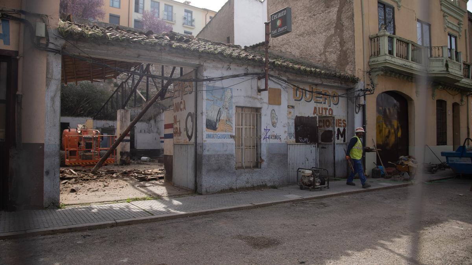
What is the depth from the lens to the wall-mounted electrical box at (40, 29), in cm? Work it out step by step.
Opposite edges: (40, 22), (40, 37)
Real size parallel to the image plane ≈ 31.0 cm
Size in pixels = 37 - 22 = 15 px
Focal length ≈ 300 px
Depth = focal length × real size / size in pixels = 300 × 31.0 / 15 = 620.0 cm
